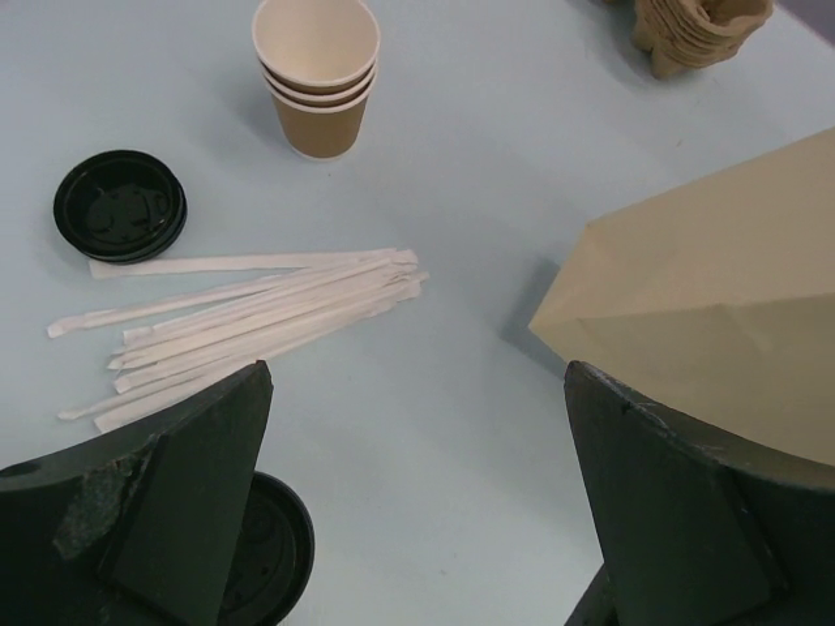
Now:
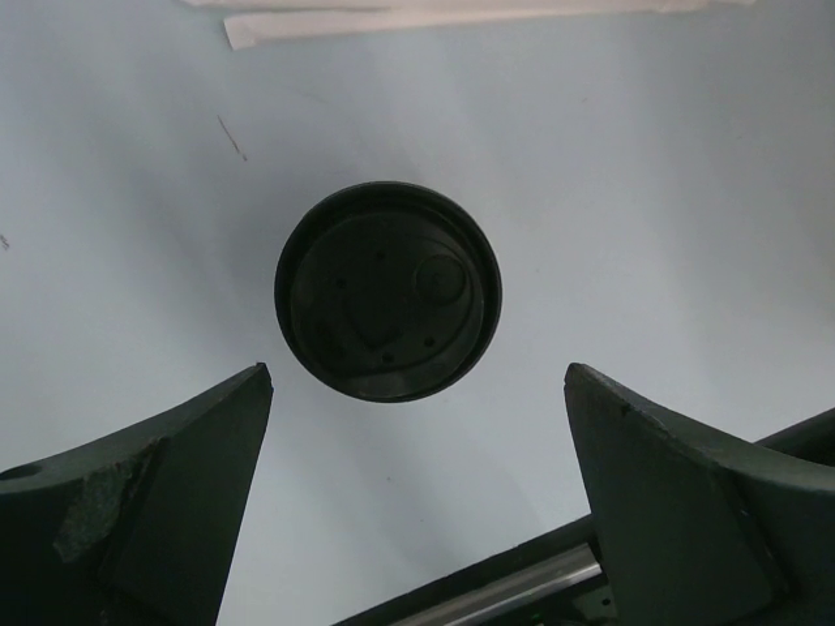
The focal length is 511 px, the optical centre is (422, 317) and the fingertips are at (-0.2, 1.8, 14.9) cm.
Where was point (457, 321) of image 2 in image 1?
[277, 553]
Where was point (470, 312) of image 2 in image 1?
[283, 547]
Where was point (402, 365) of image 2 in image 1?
[249, 599]
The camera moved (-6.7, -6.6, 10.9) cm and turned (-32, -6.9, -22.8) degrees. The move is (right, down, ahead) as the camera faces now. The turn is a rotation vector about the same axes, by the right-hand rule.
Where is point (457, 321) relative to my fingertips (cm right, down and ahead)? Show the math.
Match in image 1: (277, 553)
Lens distortion: small
Corrected for the turn = (277, 553) rotated by (32, 6.9, 22.8) degrees = (330, 201)
Disparity in x = 330 − 457 = -127 px
Pixels from centre = 330 − 422 = -92 px
Depth = (focal length × move right − pixels from centre × move ahead) / disparity = (511 × (-6.7) − (-92) × 10.9) / (-127) = (-3423.7 − (-1002.8)) / (-127) = -2420.9 / (-127) = 19.1 cm
Right of the camera = (x − centre x) × depth / focal length = (457 − 422) × 19.1 / 511 = 1.3 cm
Down from the camera = (y − centre y) × depth / focal length = (321 − 317) × 19.1 / 511 = 0.1 cm
From the fingertips = (right, down, depth) − fingertips = (1.3, 0.1, 19.1) − (-0.2, 1.8, 14.9) = (1.5, -1.7, 4.2) cm
Is that point where the fingertips would close? no
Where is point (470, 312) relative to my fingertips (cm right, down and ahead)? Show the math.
Match in image 1: (283, 547)
Lens distortion: small
Corrected for the turn = (283, 547) rotated by (32, 6.9, 22.8) degrees = (336, 199)
Disparity in x = 336 − 470 = -134 px
Pixels from centre = 336 − 422 = -86 px
Depth = (focal length × move right − pixels from centre × move ahead) / disparity = (511 × (-6.7) − (-86) × 10.9) / (-134) = (-3423.7 − (-937.4)) / (-134) = -2486.3 / (-134) = 18.6 cm
Right of the camera = (x − centre x) × depth / focal length = (470 − 422) × 18.6 / 511 = 1.7 cm
Down from the camera = (y − centre y) × depth / focal length = (312 − 317) × 18.6 / 511 = -0.2 cm
From the fingertips = (right, down, depth) − fingertips = (1.7, -0.2, 18.6) − (-0.2, 1.8, 14.9) = (1.9, -2.0, 3.7) cm
Is that point where the fingertips would close? no
